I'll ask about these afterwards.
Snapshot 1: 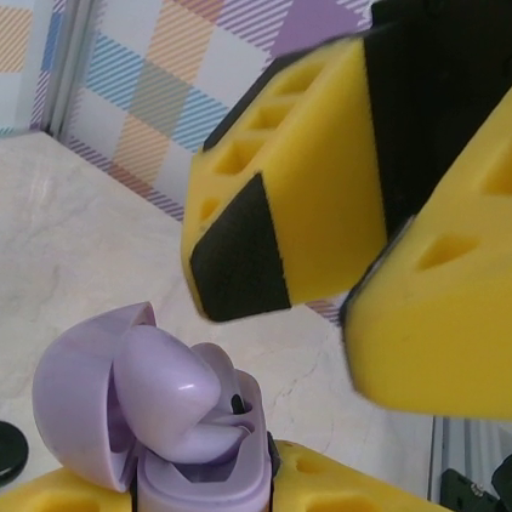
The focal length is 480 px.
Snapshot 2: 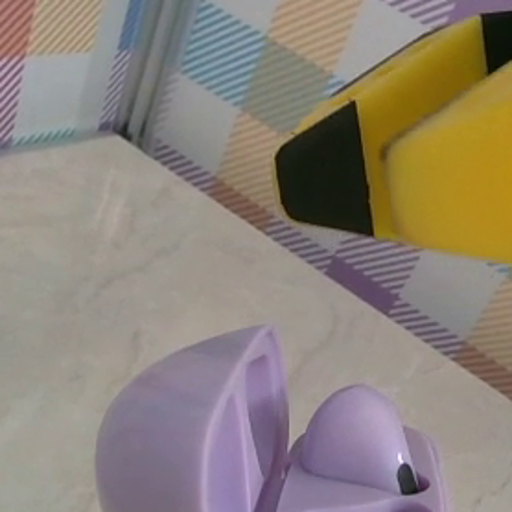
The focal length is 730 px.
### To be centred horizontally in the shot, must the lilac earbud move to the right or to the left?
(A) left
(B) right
A

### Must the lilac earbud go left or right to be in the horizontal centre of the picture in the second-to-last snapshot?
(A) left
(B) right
B

